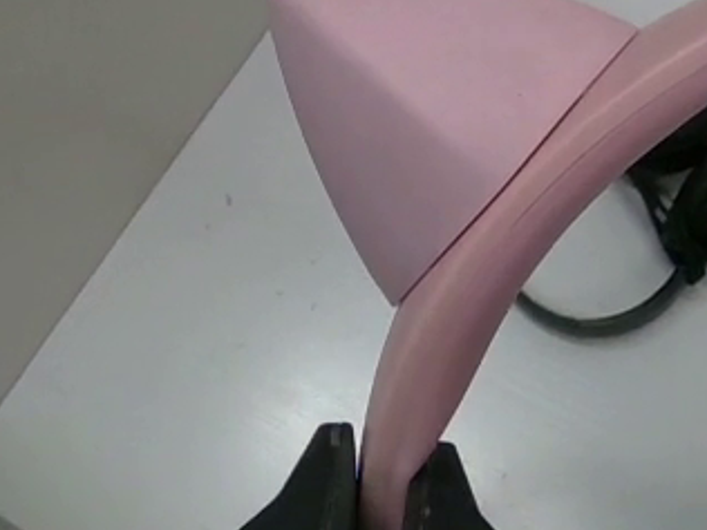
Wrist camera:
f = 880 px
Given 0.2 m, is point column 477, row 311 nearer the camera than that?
yes
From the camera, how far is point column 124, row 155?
0.544 m
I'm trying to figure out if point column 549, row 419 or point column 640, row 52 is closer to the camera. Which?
point column 640, row 52
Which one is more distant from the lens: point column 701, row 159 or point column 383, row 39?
point column 701, row 159
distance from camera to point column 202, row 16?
0.547 m
